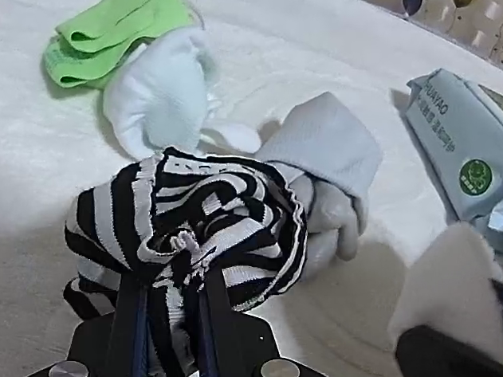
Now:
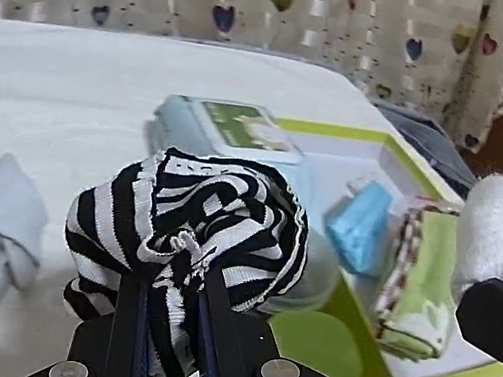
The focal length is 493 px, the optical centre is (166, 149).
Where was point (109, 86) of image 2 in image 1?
[344, 43]
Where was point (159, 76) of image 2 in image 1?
[377, 43]
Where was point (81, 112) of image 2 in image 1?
[329, 64]
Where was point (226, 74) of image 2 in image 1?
[437, 59]
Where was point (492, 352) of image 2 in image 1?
on the gripper
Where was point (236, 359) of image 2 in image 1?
on the gripper
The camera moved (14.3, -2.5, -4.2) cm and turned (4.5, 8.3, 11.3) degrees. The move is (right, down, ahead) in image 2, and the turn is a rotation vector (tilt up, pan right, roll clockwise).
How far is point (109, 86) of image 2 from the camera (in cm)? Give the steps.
Match in image 1: (344, 43)
Lens distortion: too large to triangulate
Depth ≈ 50.6 cm
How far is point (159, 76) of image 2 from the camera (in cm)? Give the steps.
Match in image 1: (377, 43)
Lens distortion: too large to triangulate
Depth ≈ 55.0 cm
